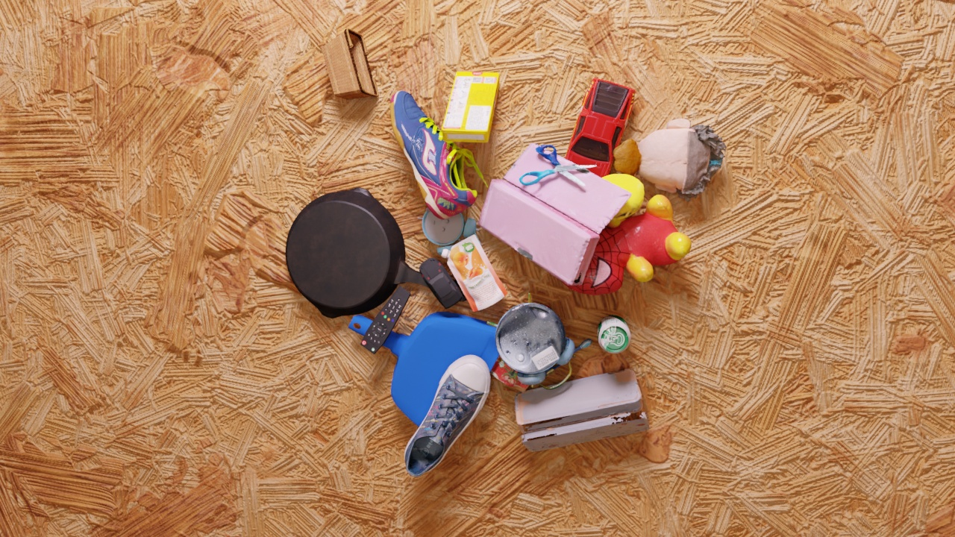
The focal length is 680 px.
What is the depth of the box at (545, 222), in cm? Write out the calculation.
Edge pixels: (490, 181), (595, 248)
Real size ~ 20.0 cm
Size in the image = sqrt((595 - 490)**2 + (248 - 181)**2) = 125 px
Depth = focal length * real size / size in the image = 680 * 20.0 / 125 = 108.8 cm
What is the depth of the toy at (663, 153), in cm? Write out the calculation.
Edge pixels: (623, 142), (717, 171)
Real size ~ 16.0 cm
Size in the image = sqrt((717 - 623)**2 + (171 - 142)**2) = 98 px
Depth = focal length * real size / size in the image = 680 * 16.0 / 98 = 111.0 cm
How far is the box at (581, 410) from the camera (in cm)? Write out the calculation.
Edge pixels: (516, 421), (642, 399)
Real size ~ 22.0 cm
Size in the image = sqrt((642 - 516)**2 + (421 - 399)**2) = 128 px
Depth = focal length * real size / size in the image = 680 * 22.0 / 128 = 116.9 cm
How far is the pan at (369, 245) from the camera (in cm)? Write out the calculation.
Edge pixels: (287, 267), (445, 267)
Real size ~ 28.4 cm
Size in the image = 445 - 287 = 158 px
Depth = focal length * real size / size in the image = 680 * 28.4 / 158 = 122.2 cm
